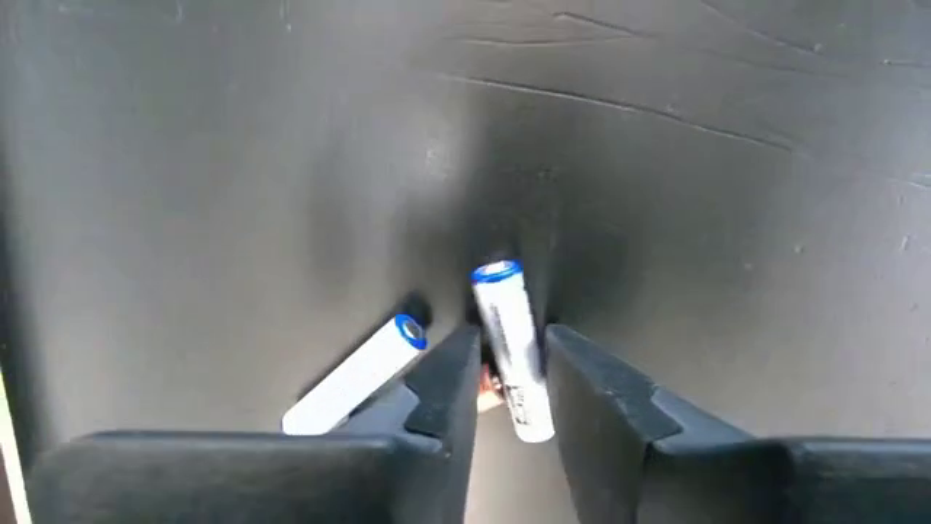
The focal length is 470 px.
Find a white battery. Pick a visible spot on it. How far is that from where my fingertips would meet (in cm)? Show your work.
Where the fingertips would meet: at (513, 348), depth ≈ 11.0 cm
White battery: at (499, 290), depth ≈ 10.4 cm
Forward = object depth - fingertip depth = 10.4 - 11.0 = -0.6 cm
Right of the fingertips ≈ -0.4 cm
Down from the fingertips ≈ -1.4 cm
Total distance = √(forward² + right² + down²) = √((-0.6)² + (-0.4)² + (-1.4)²) = 1.6 cm
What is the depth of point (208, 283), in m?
0.120
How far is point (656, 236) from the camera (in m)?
0.107
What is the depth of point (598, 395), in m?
0.071
